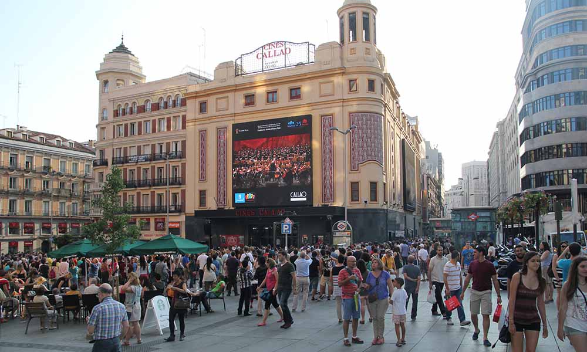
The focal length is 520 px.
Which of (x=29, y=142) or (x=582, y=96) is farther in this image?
(x=29, y=142)

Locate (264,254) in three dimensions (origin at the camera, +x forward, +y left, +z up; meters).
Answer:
(21.17, 1.18, -3.20)

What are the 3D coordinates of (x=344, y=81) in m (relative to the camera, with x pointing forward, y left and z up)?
(46.34, -4.50, 8.40)

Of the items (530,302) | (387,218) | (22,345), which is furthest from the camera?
(387,218)

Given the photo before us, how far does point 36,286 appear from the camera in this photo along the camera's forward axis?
1606 cm

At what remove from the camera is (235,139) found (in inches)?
1976

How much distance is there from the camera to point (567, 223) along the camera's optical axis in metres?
35.2

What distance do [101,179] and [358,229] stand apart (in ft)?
112

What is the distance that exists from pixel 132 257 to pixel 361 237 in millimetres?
22014

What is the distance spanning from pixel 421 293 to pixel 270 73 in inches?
1342

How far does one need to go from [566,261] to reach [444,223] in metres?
61.7

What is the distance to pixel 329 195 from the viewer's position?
4597cm

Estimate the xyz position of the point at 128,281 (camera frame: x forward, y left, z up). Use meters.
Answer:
(13.43, 4.23, -2.72)

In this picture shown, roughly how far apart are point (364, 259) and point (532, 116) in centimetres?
4953

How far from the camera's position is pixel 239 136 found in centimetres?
4997

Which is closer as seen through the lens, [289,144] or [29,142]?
[289,144]

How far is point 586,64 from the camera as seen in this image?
5216cm

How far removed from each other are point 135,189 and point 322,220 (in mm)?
24261

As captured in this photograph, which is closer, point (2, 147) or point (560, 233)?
point (560, 233)

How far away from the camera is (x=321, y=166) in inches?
1829

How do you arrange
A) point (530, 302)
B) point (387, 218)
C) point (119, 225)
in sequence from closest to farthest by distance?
1. point (530, 302)
2. point (119, 225)
3. point (387, 218)

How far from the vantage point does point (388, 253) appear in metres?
19.7

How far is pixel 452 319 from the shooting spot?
13656 mm
